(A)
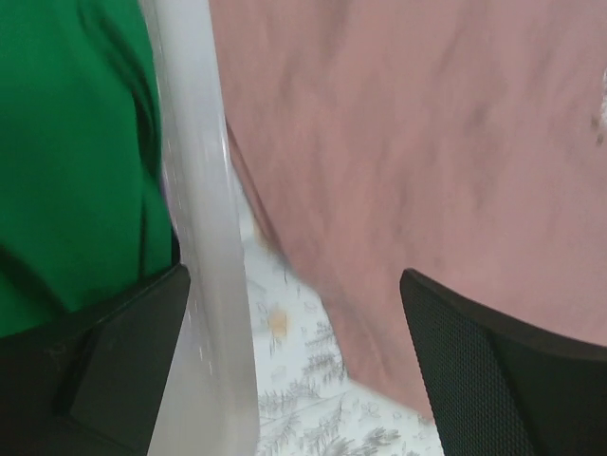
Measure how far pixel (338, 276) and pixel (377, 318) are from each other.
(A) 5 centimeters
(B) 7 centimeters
(A) 5 centimeters

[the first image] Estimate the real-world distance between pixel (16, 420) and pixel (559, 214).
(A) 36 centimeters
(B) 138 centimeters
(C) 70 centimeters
(A) 36 centimeters

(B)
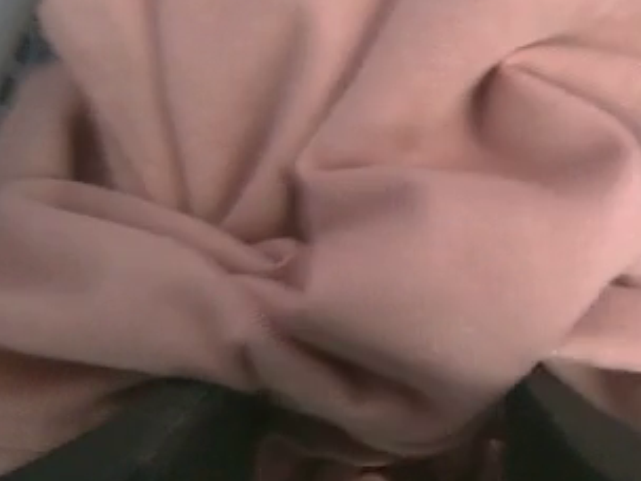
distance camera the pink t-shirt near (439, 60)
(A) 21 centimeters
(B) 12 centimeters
(B) 12 centimeters

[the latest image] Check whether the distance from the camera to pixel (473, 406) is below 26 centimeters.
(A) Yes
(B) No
(A) Yes

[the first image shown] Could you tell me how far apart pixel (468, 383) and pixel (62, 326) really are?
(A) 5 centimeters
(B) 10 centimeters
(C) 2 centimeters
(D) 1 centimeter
(B) 10 centimeters

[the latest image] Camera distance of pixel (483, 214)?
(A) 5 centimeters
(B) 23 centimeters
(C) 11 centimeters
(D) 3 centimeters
(C) 11 centimeters

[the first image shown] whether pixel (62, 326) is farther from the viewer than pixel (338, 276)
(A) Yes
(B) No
(B) No

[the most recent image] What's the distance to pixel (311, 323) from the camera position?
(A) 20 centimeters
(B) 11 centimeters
(B) 11 centimeters

